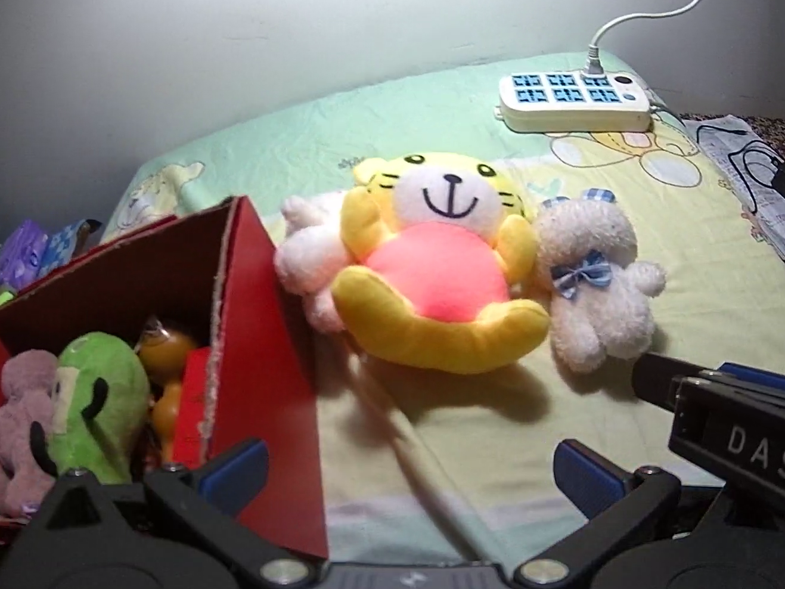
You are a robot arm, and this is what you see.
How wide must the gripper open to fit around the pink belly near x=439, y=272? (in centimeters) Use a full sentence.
Edge to edge, the pink belly near x=439, y=272 spans 7.2 centimeters.
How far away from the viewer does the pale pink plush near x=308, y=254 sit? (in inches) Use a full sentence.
From the lens, the pale pink plush near x=308, y=254 is about 10.4 inches away.
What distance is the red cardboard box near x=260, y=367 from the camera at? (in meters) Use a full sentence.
The red cardboard box near x=260, y=367 appears at a camera distance of 0.224 meters.
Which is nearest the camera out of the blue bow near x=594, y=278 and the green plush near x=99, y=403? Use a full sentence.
Comparing the blue bow near x=594, y=278 with the green plush near x=99, y=403, the nearer to the camera is the green plush.
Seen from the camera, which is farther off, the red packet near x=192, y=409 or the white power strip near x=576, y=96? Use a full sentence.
Between the red packet near x=192, y=409 and the white power strip near x=576, y=96, the greater distance from the camera belongs to the white power strip.
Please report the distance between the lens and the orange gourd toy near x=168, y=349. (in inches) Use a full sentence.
Looking through the camera, the orange gourd toy near x=168, y=349 is about 11.4 inches away.
